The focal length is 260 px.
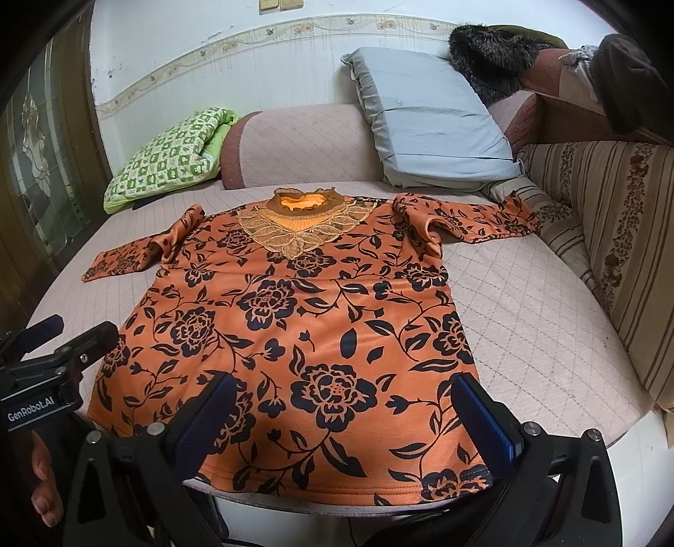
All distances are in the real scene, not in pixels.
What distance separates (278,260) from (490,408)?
352 mm

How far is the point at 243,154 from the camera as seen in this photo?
2.176 feet

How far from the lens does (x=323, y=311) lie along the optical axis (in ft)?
0.96

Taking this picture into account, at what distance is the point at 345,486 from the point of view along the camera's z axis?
0.16 m

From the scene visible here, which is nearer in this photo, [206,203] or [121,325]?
[121,325]

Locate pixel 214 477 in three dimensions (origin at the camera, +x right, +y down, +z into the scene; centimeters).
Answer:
(-10.6, 16.4, 16.2)

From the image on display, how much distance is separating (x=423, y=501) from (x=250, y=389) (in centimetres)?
18.7

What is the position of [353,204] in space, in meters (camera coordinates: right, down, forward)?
(0.034, -0.169, 0.503)

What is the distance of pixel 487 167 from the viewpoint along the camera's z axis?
1.874 ft

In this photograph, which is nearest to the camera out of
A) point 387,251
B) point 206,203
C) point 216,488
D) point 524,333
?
point 216,488

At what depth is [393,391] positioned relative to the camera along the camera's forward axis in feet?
0.73

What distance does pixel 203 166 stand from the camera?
0.69 meters

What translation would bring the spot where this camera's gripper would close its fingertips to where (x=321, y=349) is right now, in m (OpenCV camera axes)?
(-0.017, 0.026, 0.130)

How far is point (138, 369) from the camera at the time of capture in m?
0.24

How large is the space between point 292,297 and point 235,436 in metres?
0.17

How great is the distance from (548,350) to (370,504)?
266 mm

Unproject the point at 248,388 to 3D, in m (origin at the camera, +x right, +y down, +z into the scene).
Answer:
(-0.085, 0.097, 0.226)

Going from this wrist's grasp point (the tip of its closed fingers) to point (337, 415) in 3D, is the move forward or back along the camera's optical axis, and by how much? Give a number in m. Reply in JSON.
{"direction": "forward", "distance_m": 0.079}

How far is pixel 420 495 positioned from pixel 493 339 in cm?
19.0

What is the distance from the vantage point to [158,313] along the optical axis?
0.30 meters

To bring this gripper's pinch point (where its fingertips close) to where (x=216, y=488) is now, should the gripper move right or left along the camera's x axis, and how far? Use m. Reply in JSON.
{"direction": "left", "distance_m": 0.105}

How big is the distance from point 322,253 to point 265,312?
143 mm

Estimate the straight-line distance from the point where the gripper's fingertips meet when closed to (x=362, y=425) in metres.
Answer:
0.11

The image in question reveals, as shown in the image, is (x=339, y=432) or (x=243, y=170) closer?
(x=339, y=432)

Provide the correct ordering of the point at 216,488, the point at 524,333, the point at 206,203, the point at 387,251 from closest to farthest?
the point at 216,488, the point at 524,333, the point at 387,251, the point at 206,203

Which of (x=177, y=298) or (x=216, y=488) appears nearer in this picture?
(x=216, y=488)

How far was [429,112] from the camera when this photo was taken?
1.852 ft
